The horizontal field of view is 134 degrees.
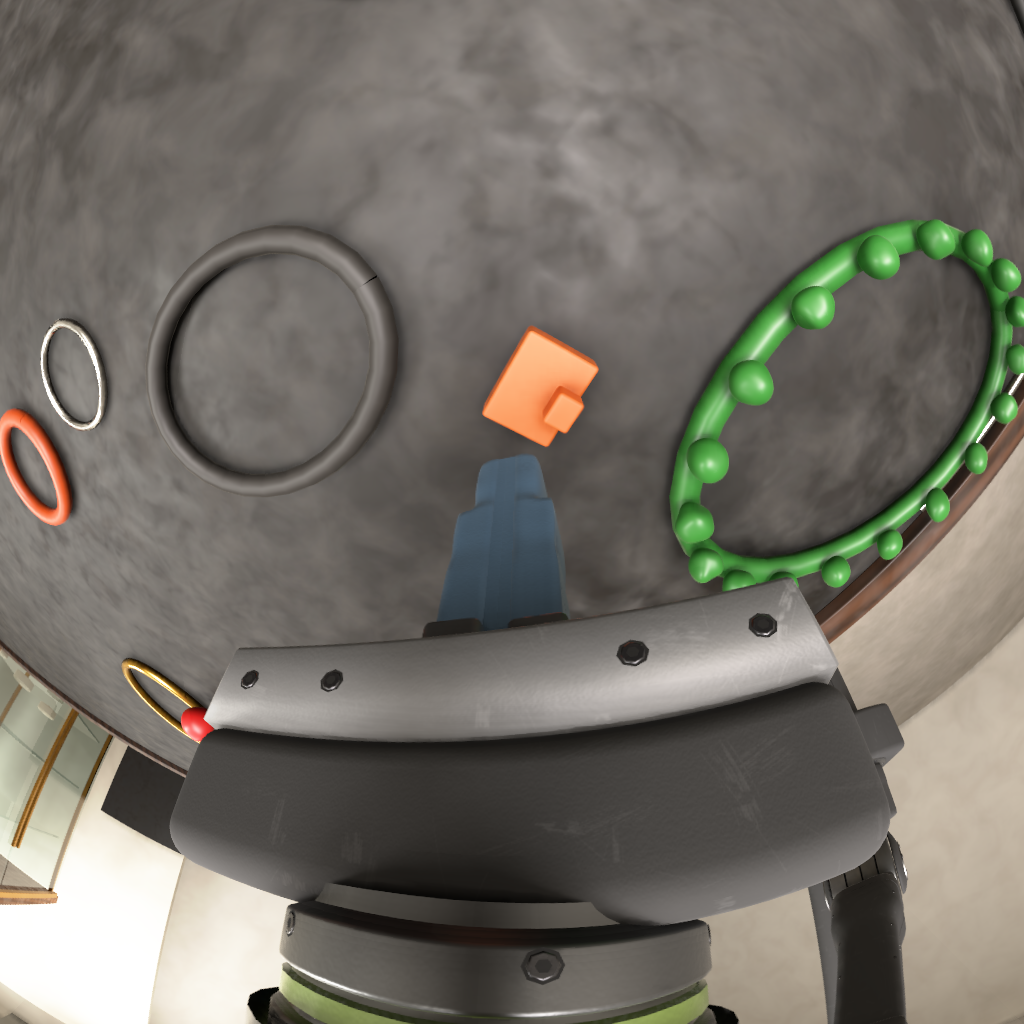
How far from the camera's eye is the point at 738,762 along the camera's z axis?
1.64 inches

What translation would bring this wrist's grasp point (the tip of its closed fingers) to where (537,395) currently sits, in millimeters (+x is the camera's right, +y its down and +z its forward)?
(12, -48, 61)

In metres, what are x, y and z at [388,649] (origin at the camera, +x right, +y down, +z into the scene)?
(-0.022, 0.024, 0.072)

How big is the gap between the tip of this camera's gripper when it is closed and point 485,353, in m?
0.10

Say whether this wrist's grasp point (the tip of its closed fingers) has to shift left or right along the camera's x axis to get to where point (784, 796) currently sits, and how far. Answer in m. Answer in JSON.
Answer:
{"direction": "right", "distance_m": 0.031}

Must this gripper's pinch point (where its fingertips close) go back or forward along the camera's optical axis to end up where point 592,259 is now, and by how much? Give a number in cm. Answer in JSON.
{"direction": "forward", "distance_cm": 3.4}

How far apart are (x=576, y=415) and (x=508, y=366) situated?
4.2cm

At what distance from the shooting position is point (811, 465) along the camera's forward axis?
0.25 metres

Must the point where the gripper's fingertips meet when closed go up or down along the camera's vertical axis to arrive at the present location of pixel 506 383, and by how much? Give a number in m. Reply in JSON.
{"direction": "up", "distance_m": 0.053}

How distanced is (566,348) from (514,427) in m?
0.05

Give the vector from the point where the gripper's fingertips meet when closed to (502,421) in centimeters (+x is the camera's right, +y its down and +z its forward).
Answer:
(-0.6, -3.6, 7.0)

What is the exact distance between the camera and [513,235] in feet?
0.60

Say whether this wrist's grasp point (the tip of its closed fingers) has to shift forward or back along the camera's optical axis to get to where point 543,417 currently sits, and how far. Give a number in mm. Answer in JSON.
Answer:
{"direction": "forward", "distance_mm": 57}

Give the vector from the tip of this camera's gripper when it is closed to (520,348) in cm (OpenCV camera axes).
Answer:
(0.3, -6.8, 4.8)

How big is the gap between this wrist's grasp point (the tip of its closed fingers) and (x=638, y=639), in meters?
0.10

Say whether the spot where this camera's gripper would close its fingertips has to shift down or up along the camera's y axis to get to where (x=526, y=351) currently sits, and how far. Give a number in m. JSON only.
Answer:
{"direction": "up", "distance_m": 0.067}

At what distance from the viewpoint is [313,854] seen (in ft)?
0.14

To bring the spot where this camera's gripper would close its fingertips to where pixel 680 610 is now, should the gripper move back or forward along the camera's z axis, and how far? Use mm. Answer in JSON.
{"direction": "back", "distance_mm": 90}

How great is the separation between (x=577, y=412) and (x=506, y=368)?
0.140ft

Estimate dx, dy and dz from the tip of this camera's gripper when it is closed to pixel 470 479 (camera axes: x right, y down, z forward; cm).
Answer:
(-2.6, -0.9, 11.0)
